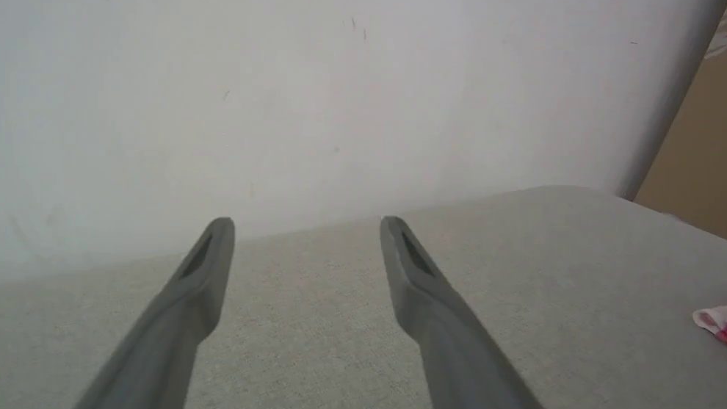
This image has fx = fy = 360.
Distance from camera to the spot at (215, 171): does it exceed 30 inches? Write 1 for yes and 0 for no.
0
For this image, determine the depth of the spot at (535, 109). Round it.
The depth is 28 inches.
is the spot at (407, 189) further away than 40 inches from cam
Write 1 for yes and 0 for no.
0
How far off is the spot at (215, 171) from the spot at (75, 318)? Round it.
Looks like 9 inches.
Where along the depth axis is the spot at (388, 167), counting from the camera? Round it.
Close to 23 inches.
Please tell me the depth of the spot at (75, 318) as seen from the camera. Round it.
It's about 9 inches away.
Could you tell me how far apart the spot at (535, 109) and the spot at (647, 84) really are? Round it.
I'd say 16 inches.
Tell me the distance from the viewpoint to the spot at (647, 84). Round it.
Maybe 35 inches.
